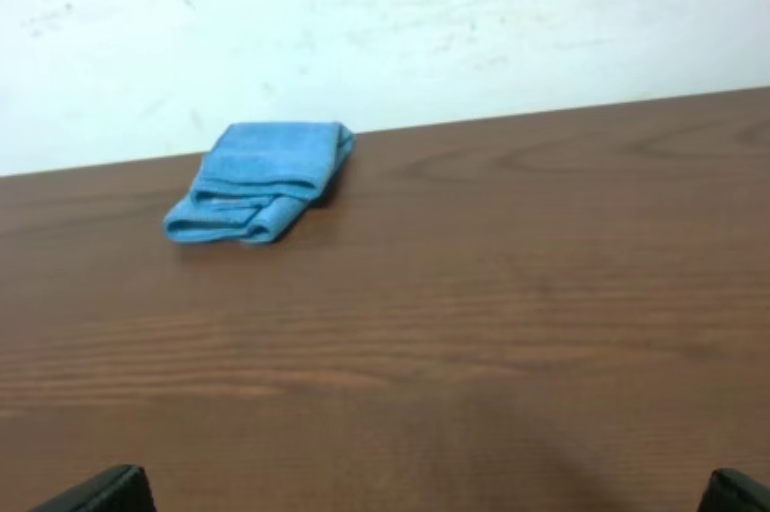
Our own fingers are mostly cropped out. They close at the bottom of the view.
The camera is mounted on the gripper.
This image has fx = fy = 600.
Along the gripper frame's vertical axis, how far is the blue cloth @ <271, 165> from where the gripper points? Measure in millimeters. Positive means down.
52
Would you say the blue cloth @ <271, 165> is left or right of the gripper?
left
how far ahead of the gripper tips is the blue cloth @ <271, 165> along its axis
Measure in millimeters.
410
